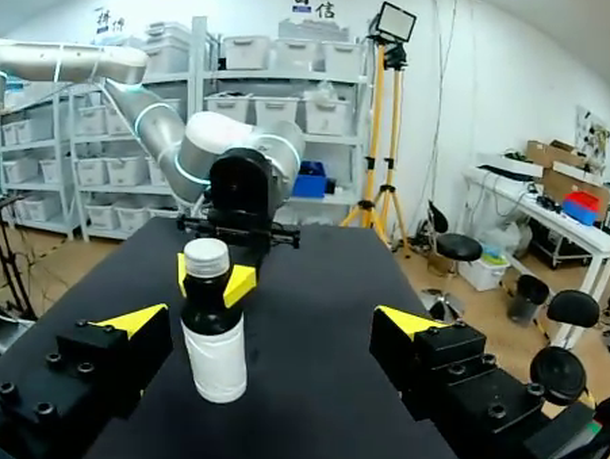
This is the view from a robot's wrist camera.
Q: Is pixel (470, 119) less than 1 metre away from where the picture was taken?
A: No
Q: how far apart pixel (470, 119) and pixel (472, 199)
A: Approx. 0.76 metres
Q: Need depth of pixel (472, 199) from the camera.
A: Approx. 2.45 metres
